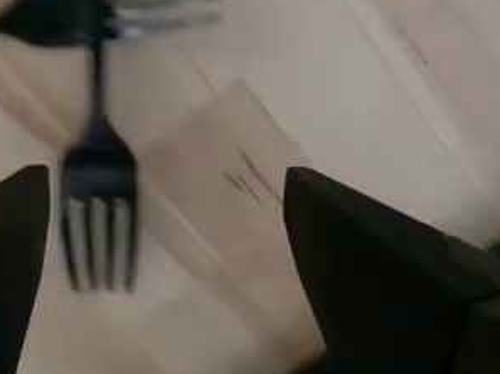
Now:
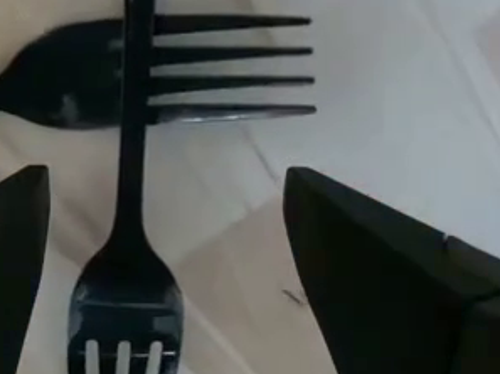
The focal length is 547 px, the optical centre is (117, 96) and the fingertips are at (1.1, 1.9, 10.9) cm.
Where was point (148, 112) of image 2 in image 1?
[106, 30]
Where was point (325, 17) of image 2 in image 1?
out of view
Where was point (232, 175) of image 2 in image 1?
[173, 76]
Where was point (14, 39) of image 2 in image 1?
out of view
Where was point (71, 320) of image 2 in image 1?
[60, 196]
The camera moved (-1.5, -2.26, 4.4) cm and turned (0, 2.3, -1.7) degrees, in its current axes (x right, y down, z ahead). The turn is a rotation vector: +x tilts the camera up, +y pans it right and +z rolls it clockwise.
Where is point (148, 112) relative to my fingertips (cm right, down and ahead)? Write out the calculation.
Match in image 1: (106, 30)
Lens distortion: small
Corrected for the turn = (106, 30) rotated by (0, -2.3, 1.7) degrees = (86, 29)
Shift in y = 29 - 112 = -83 px
Pixels from centre = 29 - 96 = -67 px
Depth = (focal length × move down - pixels from centre × move ahead) / shift = (547 × (-2.26) - (-67) × 4.4) / (-83) = (-1236.22 - (-294.8)) / (-83) = -941.42 / (-83) = 11.3 cm
Right of the camera = (x - centre x) × depth / focal length = (148 - 117) × 11.3 / 547 = 0.6 cm
Down from the camera = (y - centre y) × depth / focal length = (112 - 96) × 11.3 / 547 = 0.3 cm
Offset = (right, down, depth) - fingertips = (0.6, 0.3, 11.3) - (1.1, 1.9, 10.9) = (-0.5, -1.6, 0.4) cm
If I closed now, would that point be between the fingertips? maybe
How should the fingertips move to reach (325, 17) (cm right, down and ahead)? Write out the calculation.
Match in image 1: out of view, so can't triangulate
Estimated depth ≈ 11.5 cm
Right of the camera = (x - centre x) × depth / focal length = (325 - 117) × 11.5 / 547 = 4.4 cm
Down from the camera = (y - centre y) × depth / focal length = (17 - 96) × 11.5 / 547 = -1.7 cm
Offset = (right, down, depth) - fingertips = (4.4, -1.7, 11.5) - (1.1, 1.9, 10.9) = (3.3, -3.6, 0.6) cm
If I closed now, would that point be between the fingertips? no
